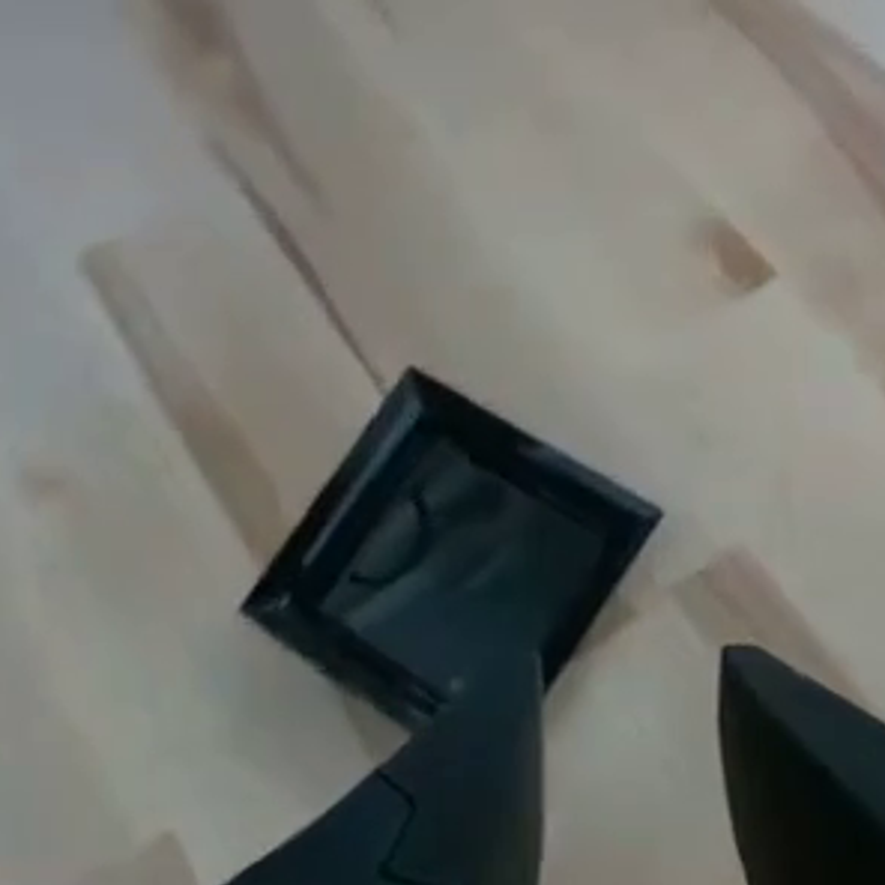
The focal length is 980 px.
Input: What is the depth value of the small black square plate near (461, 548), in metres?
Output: 0.200 m.
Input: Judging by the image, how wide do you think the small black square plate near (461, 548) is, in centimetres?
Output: 6.1 cm.
